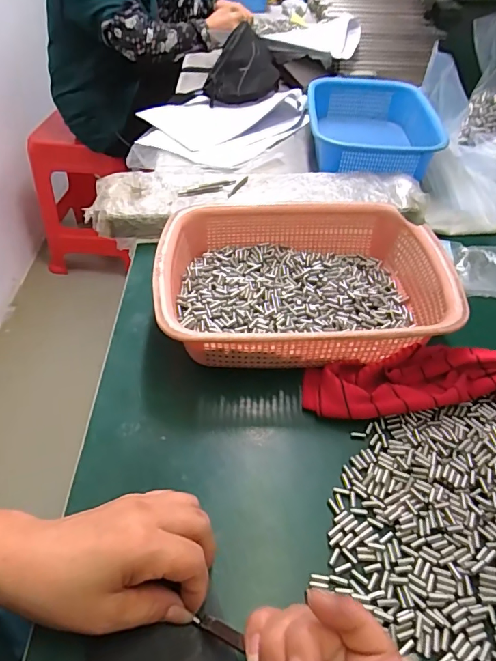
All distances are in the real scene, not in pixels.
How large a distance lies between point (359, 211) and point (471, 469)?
30.9cm

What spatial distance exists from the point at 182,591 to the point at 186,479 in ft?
0.306

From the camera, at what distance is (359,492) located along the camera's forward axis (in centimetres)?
36.1

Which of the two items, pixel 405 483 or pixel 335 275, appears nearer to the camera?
pixel 405 483

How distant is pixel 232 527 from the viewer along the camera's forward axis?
0.342 metres

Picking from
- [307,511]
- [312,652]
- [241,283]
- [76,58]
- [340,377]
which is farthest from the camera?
[76,58]

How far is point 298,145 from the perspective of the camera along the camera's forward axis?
0.796 metres

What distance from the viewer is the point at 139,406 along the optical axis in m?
0.415

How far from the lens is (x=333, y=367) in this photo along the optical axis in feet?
1.393

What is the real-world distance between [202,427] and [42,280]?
144.6cm

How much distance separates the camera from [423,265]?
1.602 feet

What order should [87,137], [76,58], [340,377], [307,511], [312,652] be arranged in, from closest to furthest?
[312,652] → [307,511] → [340,377] → [76,58] → [87,137]

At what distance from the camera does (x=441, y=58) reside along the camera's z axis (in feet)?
2.412

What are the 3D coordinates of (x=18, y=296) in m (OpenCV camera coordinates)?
(-0.835, -0.125, 1.599)

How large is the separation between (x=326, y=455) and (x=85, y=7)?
49.20 inches

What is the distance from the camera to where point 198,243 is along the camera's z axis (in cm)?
53.2

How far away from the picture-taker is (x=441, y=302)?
1.435 feet

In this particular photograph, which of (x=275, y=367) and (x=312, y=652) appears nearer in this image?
(x=312, y=652)

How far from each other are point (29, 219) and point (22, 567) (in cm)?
158.1

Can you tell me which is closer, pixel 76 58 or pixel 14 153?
pixel 76 58

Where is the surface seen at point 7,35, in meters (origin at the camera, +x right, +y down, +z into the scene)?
(-0.592, -0.726, 1.083)

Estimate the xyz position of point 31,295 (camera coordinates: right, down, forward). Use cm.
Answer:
(-80.1, -13.0, 162.6)

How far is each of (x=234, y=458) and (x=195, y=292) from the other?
7.06 inches
